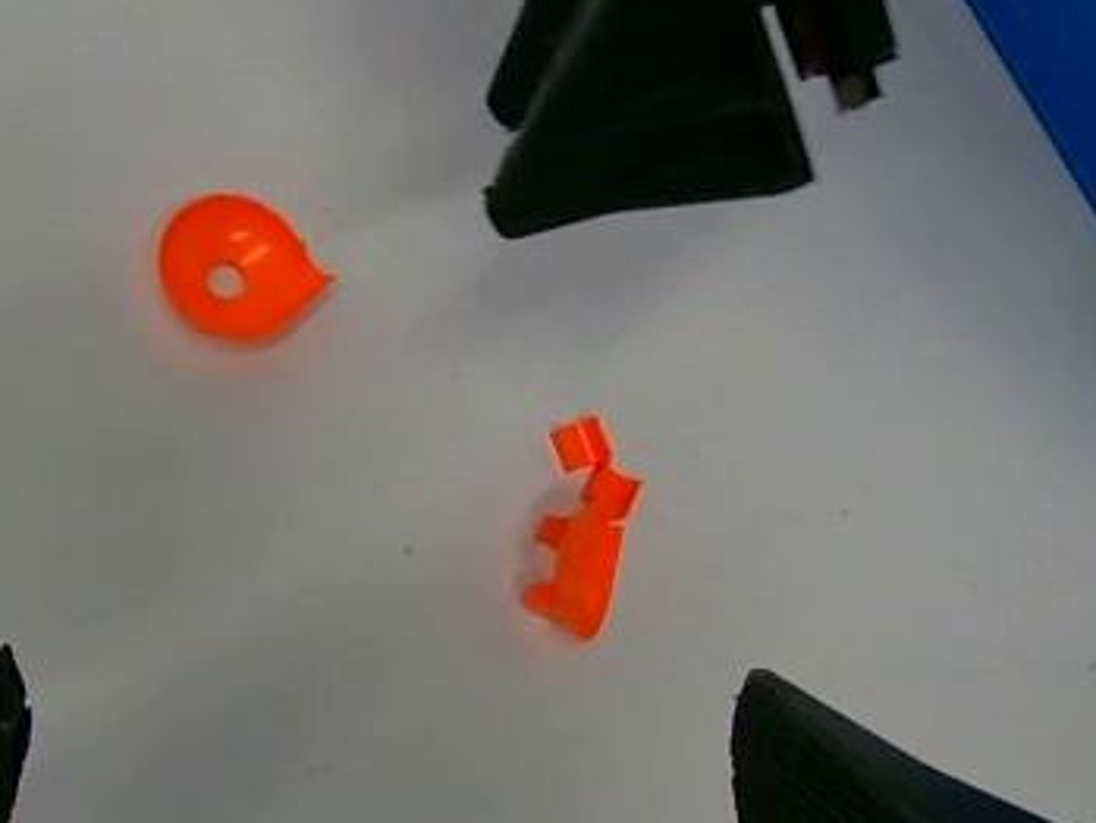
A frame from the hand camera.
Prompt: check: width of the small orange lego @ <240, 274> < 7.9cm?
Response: Yes.

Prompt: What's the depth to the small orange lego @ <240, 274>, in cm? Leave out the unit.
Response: 38.3

